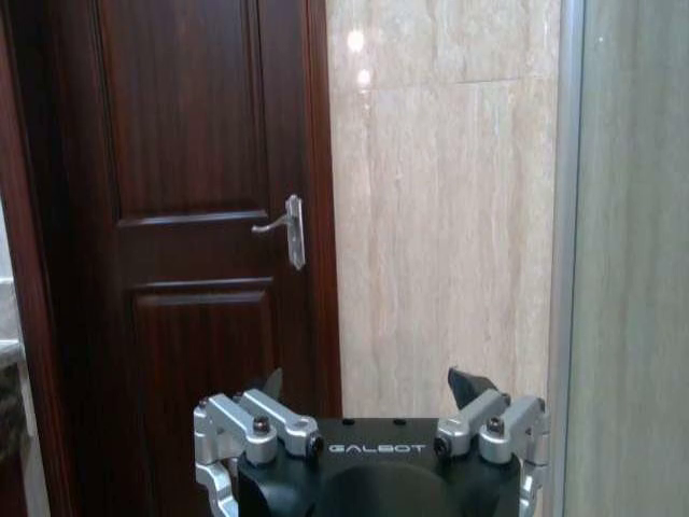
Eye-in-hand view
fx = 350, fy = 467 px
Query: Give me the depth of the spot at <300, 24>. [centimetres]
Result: 78.3cm.
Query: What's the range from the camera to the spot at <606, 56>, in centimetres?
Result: 71.2cm.
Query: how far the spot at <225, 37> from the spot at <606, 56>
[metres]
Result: 0.874m.
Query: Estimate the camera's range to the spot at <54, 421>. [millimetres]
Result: 957mm.
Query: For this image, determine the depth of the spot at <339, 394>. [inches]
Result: 34.5in.
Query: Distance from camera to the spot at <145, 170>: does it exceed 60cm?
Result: Yes.
